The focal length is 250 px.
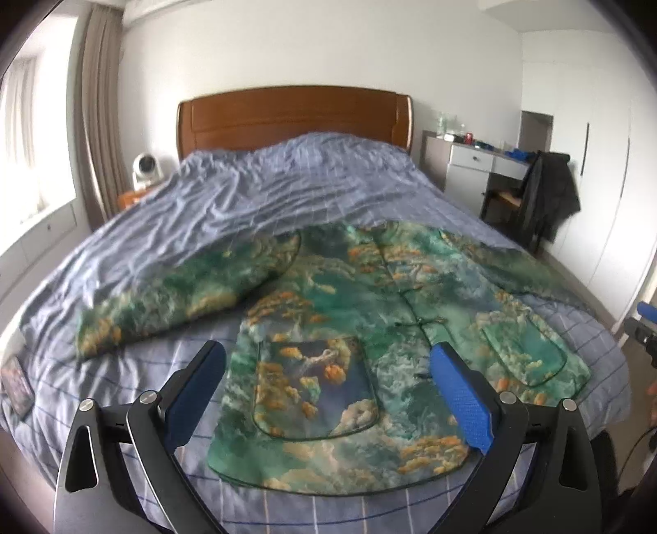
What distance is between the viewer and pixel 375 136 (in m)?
1.708

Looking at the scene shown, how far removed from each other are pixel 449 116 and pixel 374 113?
2.439ft

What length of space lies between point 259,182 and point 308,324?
993 millimetres

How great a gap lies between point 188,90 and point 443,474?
243.4cm

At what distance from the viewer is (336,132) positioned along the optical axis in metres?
1.556

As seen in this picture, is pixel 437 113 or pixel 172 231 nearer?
pixel 172 231

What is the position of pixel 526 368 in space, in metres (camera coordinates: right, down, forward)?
(0.296, 0.141, 0.268)

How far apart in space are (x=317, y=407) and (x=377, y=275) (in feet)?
1.002

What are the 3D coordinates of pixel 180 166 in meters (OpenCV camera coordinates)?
(-0.924, -0.678, 1.314)

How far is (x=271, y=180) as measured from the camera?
1.204m

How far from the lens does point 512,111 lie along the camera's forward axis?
1633mm

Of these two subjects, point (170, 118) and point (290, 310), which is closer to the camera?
point (290, 310)

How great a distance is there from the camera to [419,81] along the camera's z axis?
1548 mm

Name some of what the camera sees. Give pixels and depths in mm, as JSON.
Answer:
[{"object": "large green jacket", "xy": [369, 304], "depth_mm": 406}]

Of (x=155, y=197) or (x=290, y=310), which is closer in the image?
(x=290, y=310)

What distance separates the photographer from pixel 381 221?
2.478 feet

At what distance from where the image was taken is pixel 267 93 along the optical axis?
147.8cm

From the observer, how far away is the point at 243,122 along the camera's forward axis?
1.557 meters
